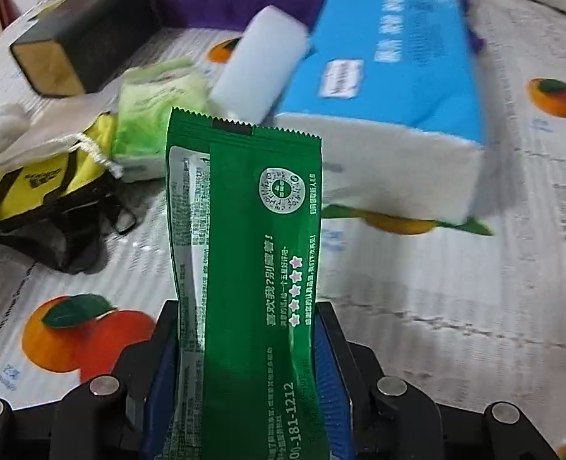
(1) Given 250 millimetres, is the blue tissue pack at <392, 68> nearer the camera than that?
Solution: yes
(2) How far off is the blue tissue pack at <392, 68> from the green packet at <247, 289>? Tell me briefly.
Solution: 117 millimetres or so.
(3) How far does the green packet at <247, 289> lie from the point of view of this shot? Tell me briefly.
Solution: 103 millimetres from the camera.
